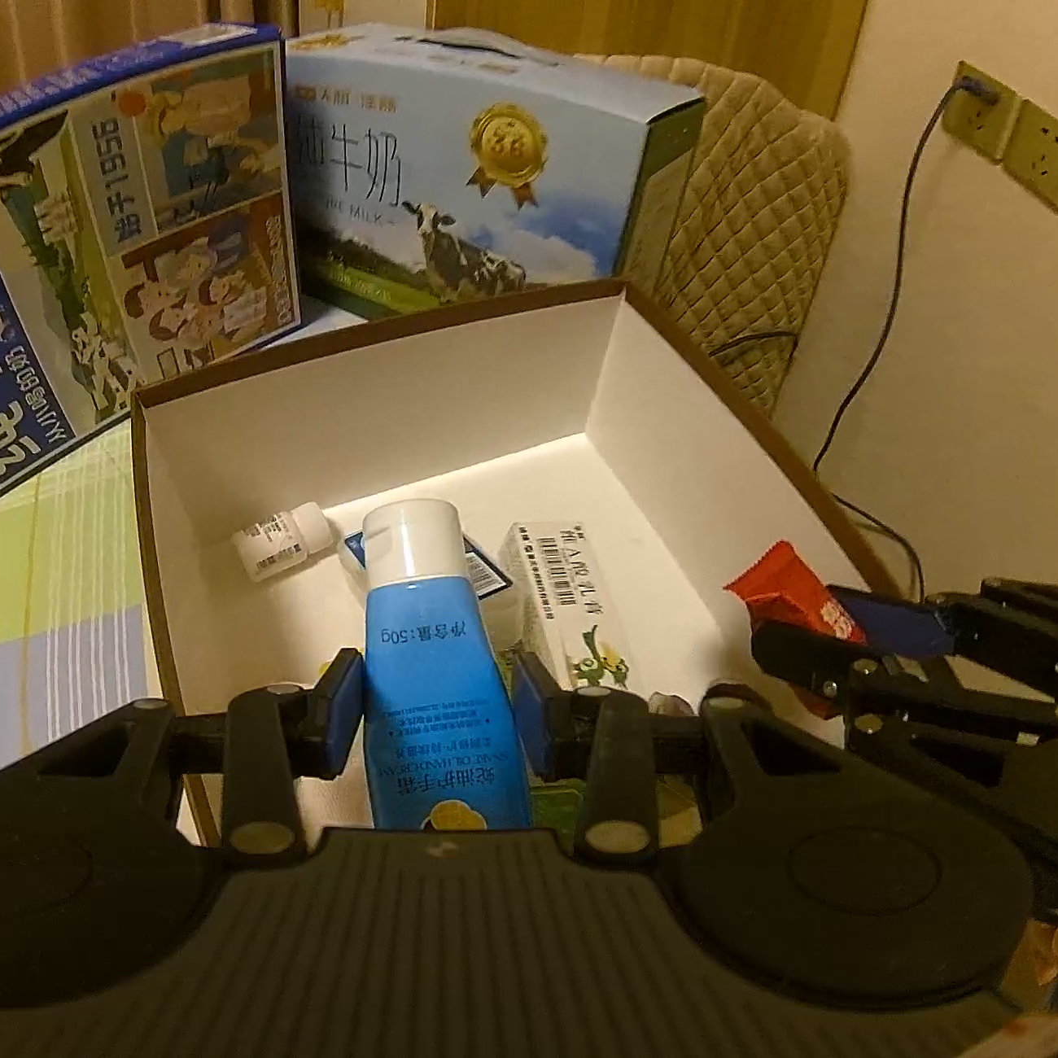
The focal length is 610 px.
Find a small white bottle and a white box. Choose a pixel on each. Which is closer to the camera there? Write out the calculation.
Small white bottle: pixel (281, 541), depth ≈ 29.1 cm
White box: pixel (561, 402), depth ≈ 34.1 cm
Compare the depths: 29.1 < 34.1
Answer: small white bottle
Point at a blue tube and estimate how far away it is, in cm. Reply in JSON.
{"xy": [444, 762], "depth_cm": 12.9}
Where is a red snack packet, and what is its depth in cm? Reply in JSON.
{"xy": [779, 589], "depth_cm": 17.7}
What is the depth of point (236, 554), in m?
0.31
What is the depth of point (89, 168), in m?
0.24
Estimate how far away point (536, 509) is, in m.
0.34
